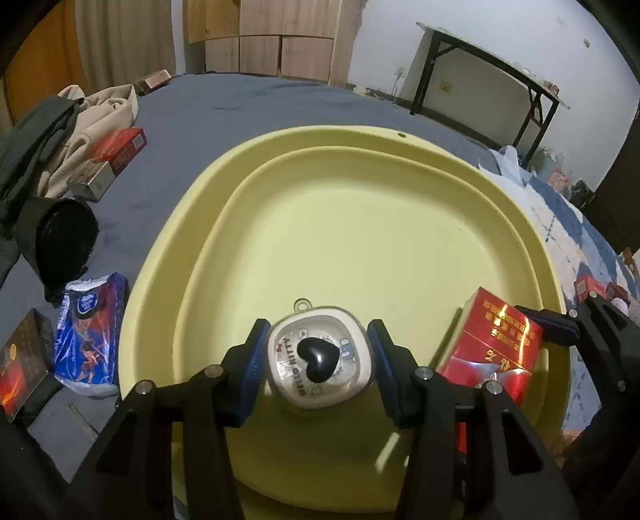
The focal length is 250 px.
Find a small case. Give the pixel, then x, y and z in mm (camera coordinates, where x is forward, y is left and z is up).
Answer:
[320,362], at (89, -1, -38)

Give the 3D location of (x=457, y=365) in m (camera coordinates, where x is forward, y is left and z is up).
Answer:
(0.099, -0.069, -0.050)

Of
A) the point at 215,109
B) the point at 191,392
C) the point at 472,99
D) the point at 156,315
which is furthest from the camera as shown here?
the point at 472,99

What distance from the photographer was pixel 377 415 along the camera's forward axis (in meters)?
0.107

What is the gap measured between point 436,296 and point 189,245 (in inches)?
5.85

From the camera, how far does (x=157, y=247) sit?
0.105 metres

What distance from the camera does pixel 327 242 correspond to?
0.520 ft

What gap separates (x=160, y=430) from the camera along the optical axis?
53mm

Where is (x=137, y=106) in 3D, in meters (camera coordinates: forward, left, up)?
(0.241, 0.274, 0.240)

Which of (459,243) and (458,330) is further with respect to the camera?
(459,243)

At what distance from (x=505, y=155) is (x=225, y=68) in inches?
82.37

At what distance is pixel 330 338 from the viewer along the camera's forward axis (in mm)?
98

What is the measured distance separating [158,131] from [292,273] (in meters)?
0.245

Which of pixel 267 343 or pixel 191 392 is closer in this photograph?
pixel 191 392

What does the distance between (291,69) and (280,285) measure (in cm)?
180.8

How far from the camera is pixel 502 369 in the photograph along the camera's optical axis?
0.306 feet

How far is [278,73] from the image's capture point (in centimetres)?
137.1

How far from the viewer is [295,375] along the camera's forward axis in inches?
3.56
